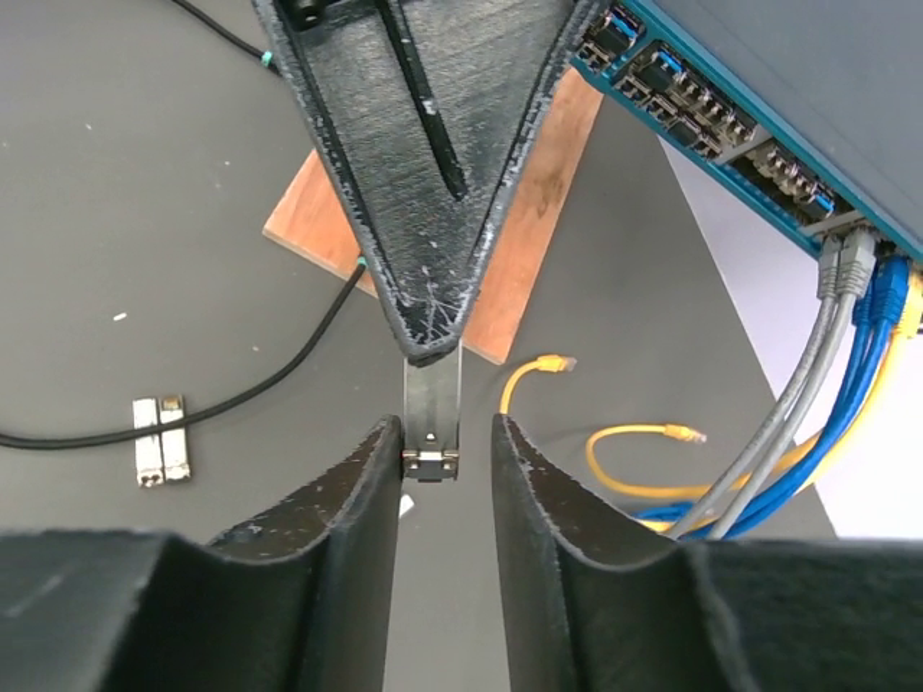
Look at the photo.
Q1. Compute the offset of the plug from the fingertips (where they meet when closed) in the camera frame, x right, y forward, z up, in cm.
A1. -0.4, -1.4, 0.6

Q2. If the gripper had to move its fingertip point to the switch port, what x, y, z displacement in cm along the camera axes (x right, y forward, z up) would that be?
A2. 10.9, 8.2, 11.6

